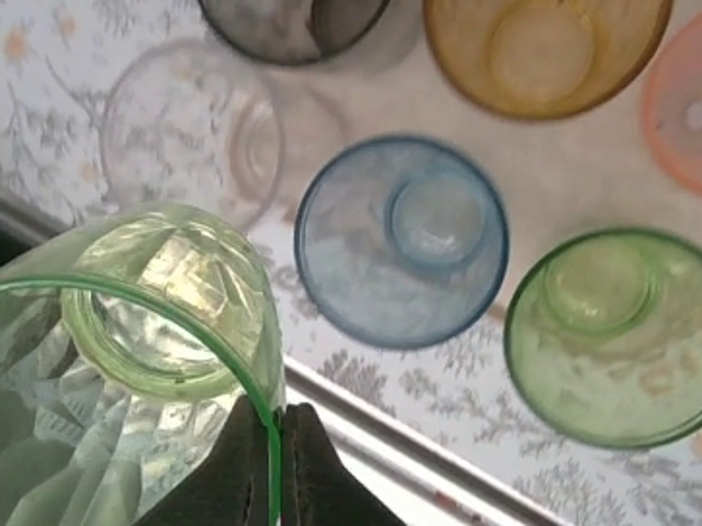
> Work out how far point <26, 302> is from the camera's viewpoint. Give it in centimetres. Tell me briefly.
The photo places point <26, 302> at a depth of 16.2 centimeters.
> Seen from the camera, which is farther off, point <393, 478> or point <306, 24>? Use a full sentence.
Given point <393, 478> and point <306, 24>, the farther one from the lens is point <393, 478>.
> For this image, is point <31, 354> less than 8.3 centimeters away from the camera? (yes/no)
no
